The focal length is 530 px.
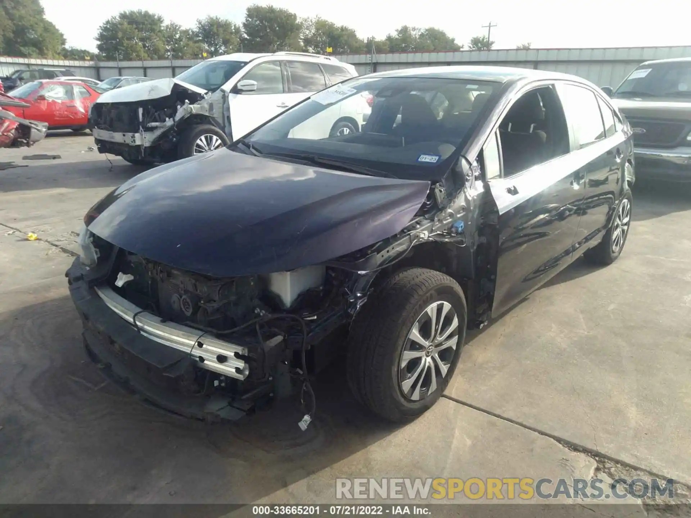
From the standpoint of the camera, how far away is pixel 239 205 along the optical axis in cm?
254

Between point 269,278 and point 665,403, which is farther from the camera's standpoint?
point 665,403

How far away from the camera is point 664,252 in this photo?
5508 mm

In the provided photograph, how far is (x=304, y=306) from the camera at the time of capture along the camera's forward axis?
2.41m

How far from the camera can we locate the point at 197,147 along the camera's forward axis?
27.0 feet

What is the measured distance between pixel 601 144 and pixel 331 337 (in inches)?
122

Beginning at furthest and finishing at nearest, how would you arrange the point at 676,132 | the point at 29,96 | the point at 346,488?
the point at 29,96 → the point at 676,132 → the point at 346,488

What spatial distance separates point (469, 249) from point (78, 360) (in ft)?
8.09

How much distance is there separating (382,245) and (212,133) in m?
6.64

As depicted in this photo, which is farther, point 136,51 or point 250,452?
point 136,51

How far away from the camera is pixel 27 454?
2510mm

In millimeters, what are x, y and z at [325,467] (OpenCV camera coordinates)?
(-91, 974, 2467)

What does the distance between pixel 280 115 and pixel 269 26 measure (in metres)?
74.4

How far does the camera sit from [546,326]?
12.7 ft

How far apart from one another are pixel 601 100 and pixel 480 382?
2.95m

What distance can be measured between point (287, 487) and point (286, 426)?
424mm

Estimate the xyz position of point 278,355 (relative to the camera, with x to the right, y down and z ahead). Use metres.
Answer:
(-0.28, 0.40, 2.21)

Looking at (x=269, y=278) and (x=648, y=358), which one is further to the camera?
(x=648, y=358)

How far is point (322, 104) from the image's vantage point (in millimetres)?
3939

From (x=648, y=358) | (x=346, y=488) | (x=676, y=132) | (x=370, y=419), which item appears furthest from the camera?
(x=676, y=132)

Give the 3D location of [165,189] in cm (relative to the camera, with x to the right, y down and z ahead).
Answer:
(-98, -38, 286)

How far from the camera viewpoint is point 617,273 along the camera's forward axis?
4.92 m

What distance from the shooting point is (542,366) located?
3.35m
